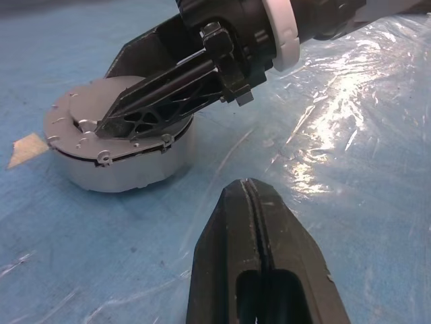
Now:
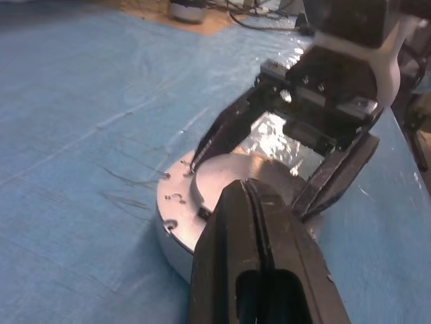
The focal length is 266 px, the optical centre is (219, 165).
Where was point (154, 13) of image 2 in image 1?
out of view
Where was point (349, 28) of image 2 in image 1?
out of view
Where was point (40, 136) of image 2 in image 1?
hidden
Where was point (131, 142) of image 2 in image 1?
hidden
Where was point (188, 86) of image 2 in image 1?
hidden
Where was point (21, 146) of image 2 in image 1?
hidden
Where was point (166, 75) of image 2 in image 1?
hidden
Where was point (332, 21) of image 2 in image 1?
out of view
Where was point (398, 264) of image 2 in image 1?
[388, 169]
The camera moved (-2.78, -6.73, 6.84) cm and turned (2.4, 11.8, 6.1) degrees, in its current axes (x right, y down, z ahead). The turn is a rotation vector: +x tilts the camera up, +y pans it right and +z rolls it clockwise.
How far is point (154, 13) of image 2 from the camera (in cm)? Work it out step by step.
Match in image 1: out of view, so can't triangulate
Estimated depth ~ 60.4 cm
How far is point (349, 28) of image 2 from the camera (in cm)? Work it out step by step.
Match in image 1: out of view, so can't triangulate
Estimated depth ~ 12.7 cm
